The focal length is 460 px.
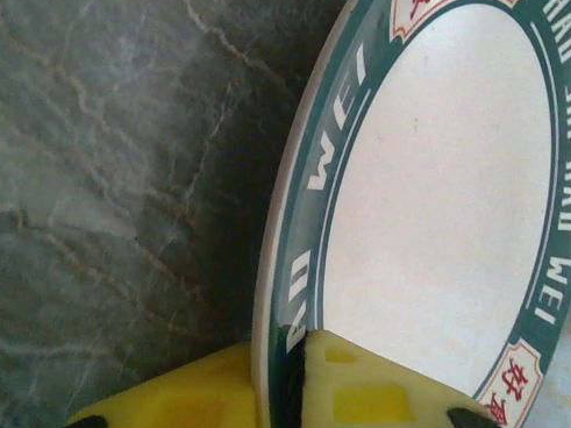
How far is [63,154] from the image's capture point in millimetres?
62

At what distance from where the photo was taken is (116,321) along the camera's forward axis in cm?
7.3

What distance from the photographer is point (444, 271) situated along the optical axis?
0.137 m

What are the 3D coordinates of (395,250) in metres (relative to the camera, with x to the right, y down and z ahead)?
(0.028, 0.009, 0.118)

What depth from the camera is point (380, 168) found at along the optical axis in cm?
10.7

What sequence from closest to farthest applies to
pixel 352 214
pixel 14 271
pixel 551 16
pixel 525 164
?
pixel 14 271 < pixel 352 214 < pixel 551 16 < pixel 525 164

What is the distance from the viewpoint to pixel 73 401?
71 mm

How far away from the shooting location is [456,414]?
0.207ft

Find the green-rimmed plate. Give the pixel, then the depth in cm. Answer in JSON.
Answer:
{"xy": [451, 201], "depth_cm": 13.2}

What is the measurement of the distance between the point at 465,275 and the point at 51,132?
0.416 ft

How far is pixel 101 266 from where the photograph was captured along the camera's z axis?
0.069 metres

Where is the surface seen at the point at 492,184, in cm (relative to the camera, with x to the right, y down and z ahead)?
(6.6, -1.0, 14.6)

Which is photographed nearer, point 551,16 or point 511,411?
point 551,16

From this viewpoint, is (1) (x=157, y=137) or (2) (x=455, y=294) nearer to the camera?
(1) (x=157, y=137)

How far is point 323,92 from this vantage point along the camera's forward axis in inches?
2.67

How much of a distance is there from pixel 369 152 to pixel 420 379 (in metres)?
0.050

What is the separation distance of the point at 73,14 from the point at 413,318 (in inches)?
4.33
